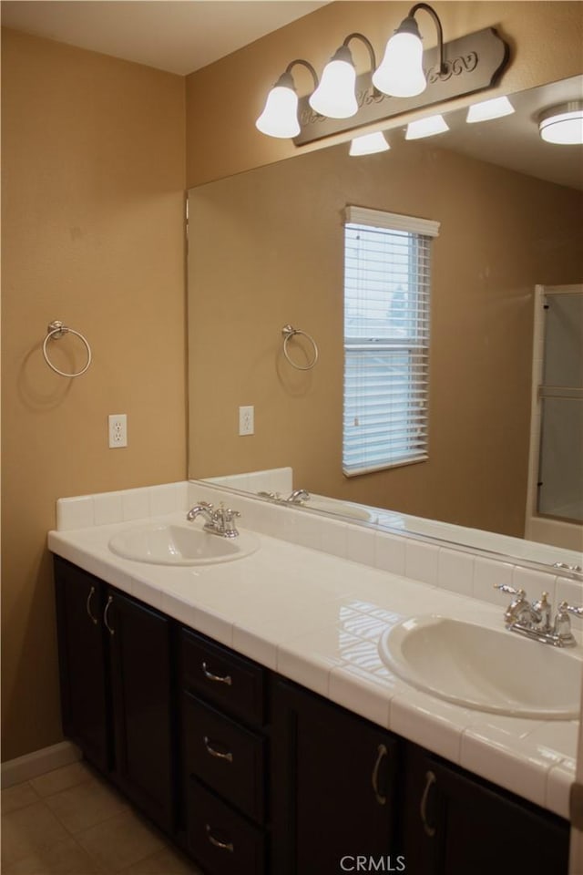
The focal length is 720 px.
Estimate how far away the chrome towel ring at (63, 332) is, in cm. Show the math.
Endpoints: (61, 322), (61, 377)
Physical span ~ 18.7 cm
Span in the image = 377 - 322 = 55 px
Distance from the camera = focal length * physical span / span in the image = 720 * 18.7 / 55 = 244.8 cm
